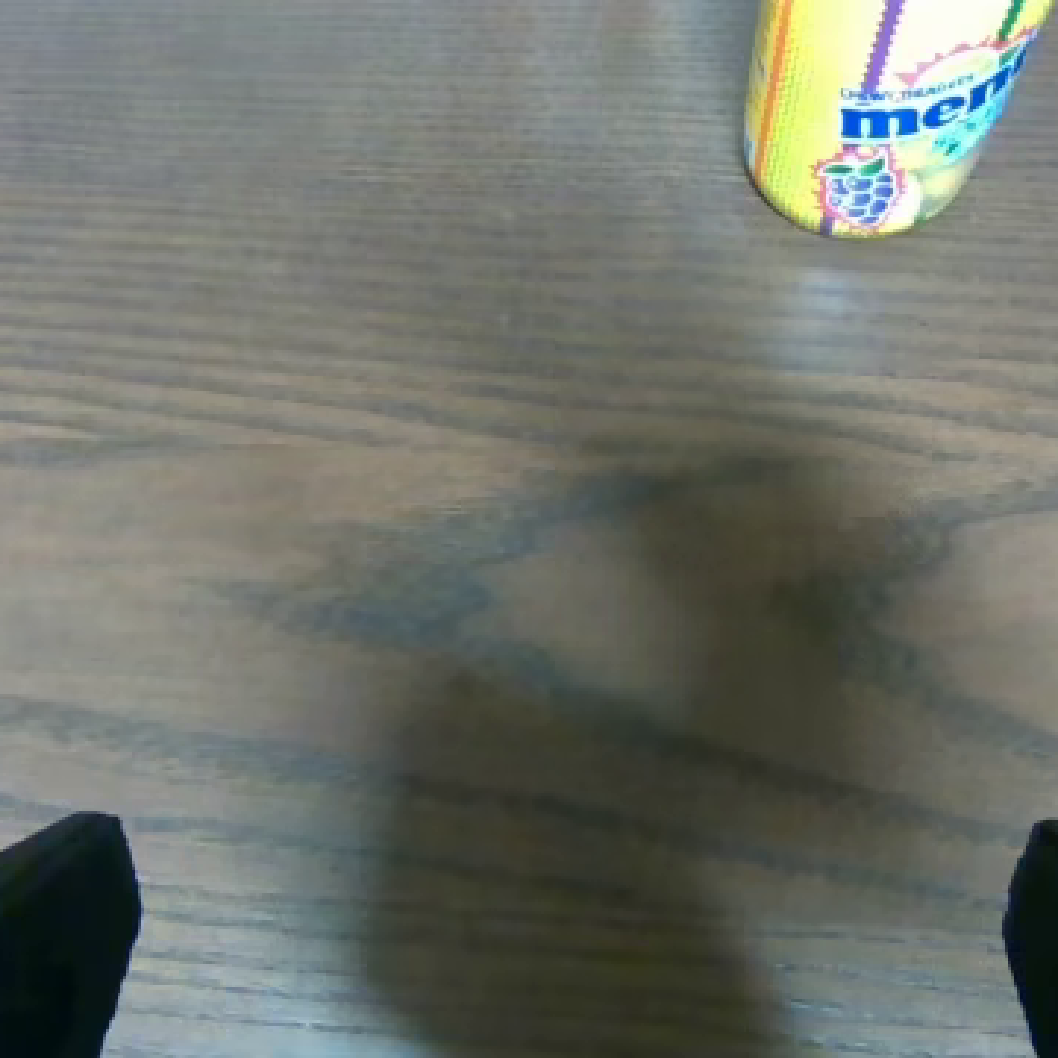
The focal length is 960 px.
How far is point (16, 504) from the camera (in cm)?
22.1
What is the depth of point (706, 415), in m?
0.219
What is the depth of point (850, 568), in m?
0.205
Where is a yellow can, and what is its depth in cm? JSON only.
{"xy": [886, 74], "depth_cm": 18.6}
